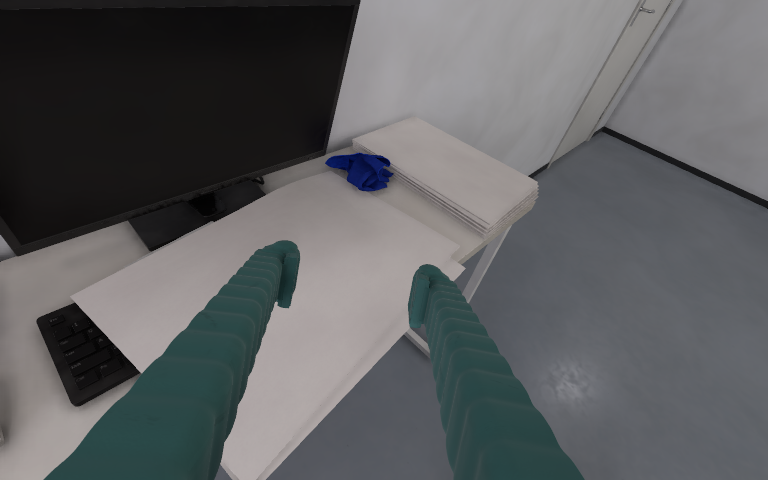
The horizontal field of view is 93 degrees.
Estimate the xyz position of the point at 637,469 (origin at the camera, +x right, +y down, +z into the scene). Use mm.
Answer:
(842, 762, 1217)

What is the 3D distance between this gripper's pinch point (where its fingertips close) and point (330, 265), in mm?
305

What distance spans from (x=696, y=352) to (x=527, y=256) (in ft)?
2.689

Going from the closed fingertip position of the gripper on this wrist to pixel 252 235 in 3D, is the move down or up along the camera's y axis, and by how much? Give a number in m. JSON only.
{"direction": "up", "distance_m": 0.042}

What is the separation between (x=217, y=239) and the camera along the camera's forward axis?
23.05 inches

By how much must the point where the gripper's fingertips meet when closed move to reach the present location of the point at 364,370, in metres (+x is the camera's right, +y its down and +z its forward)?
(-0.003, 0.143, 0.198)

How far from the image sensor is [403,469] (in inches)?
43.00

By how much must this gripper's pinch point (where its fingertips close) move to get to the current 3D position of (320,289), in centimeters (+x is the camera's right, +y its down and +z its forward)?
(-7.4, 4.1, 26.4)

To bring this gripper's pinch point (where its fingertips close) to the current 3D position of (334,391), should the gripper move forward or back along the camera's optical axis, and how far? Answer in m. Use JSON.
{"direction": "forward", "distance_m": 0.170}

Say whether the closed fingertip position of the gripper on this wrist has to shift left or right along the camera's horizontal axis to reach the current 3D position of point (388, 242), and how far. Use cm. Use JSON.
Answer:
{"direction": "right", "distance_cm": 3.2}

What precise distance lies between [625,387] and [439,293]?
5.252ft

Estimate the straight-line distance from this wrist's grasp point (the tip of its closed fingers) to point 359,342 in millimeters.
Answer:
248

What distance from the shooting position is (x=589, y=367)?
1479 millimetres

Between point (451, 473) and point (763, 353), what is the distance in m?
1.691

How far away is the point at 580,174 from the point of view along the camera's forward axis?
8.901 feet

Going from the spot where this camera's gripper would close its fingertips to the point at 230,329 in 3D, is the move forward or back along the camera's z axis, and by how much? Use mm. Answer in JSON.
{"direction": "back", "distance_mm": 171}

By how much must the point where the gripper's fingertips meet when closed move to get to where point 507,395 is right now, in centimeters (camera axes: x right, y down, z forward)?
(6.3, 1.5, -18.2)

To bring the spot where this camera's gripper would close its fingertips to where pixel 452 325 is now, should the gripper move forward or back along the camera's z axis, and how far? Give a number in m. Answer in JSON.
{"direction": "back", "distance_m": 0.120}

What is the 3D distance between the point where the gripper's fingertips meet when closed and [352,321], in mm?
257

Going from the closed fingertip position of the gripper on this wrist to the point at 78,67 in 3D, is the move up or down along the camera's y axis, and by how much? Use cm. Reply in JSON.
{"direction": "up", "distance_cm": 21.1}
